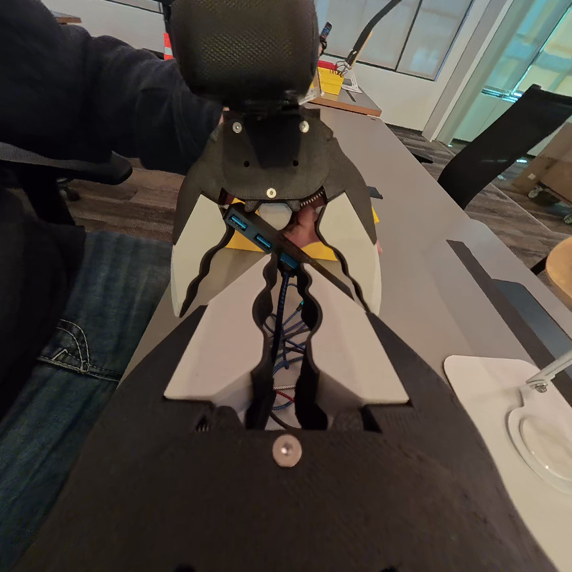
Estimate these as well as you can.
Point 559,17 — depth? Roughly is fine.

340 centimeters

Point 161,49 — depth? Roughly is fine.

352 centimeters

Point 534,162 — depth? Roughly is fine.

315 centimeters

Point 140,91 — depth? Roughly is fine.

24 centimeters

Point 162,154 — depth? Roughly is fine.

28 centimeters

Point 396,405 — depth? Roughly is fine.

6 centimeters

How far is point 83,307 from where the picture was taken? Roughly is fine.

30 centimeters

